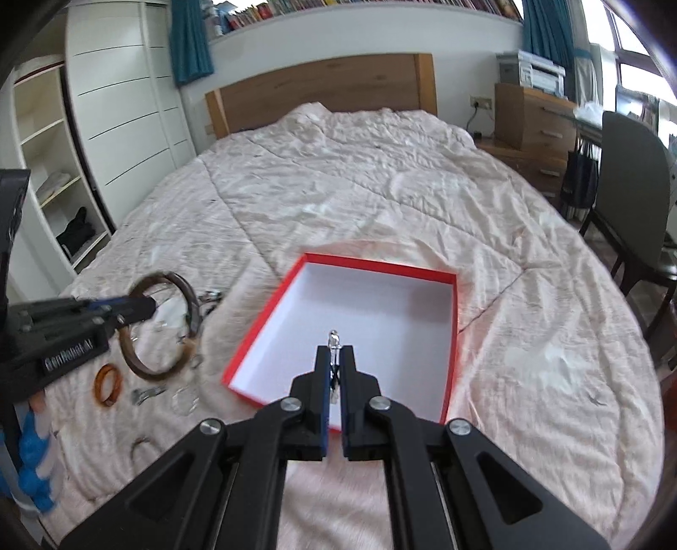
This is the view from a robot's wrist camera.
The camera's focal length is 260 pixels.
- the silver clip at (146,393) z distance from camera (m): 0.26
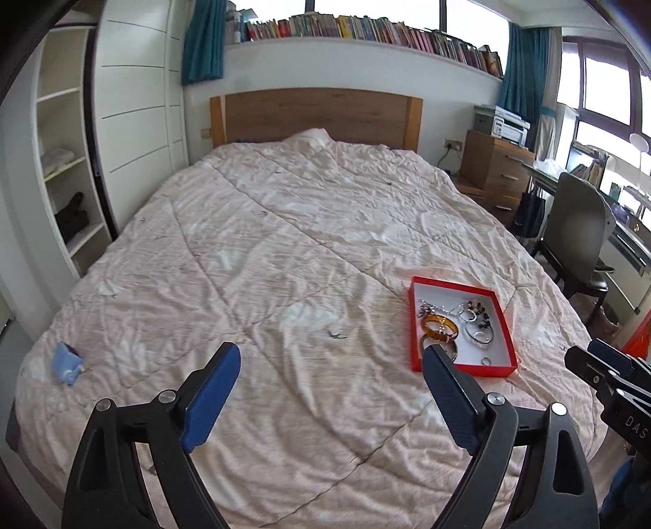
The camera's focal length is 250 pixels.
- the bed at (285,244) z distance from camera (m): 0.62
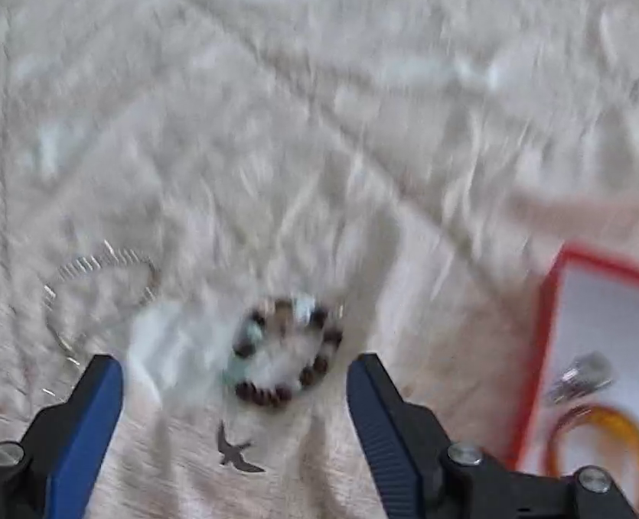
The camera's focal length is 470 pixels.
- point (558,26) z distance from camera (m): 0.45
